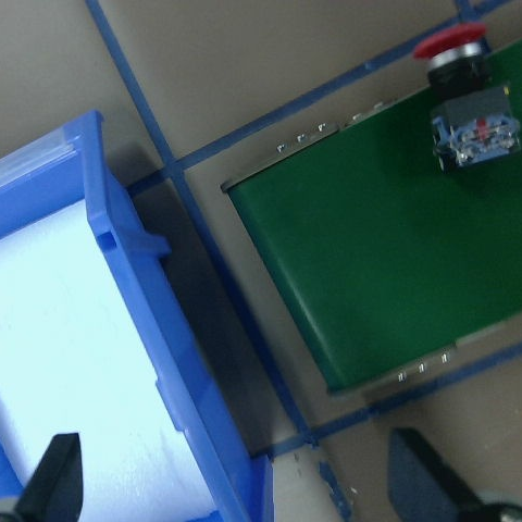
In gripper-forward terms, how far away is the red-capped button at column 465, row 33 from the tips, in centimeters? It's 13 cm.
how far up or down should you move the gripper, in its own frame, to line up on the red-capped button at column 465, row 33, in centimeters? It's 17 cm up.
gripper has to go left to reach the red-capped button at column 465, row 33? No
